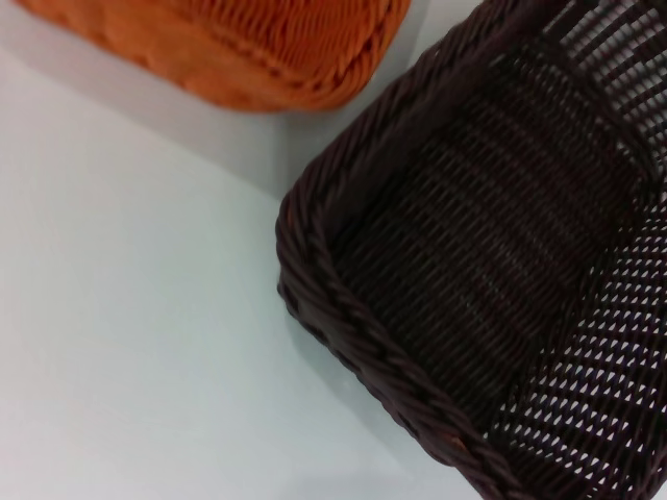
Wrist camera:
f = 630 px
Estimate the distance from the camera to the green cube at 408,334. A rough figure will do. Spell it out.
no green cube visible
I'd like the distance from the camera to the brown basket at 490,260. A rough figure will do. Spell it out.
thirty-six centimetres
Is the orange basket at 239,46 less than 30 centimetres from the camera? Write 1 for yes and 0 for no.
1
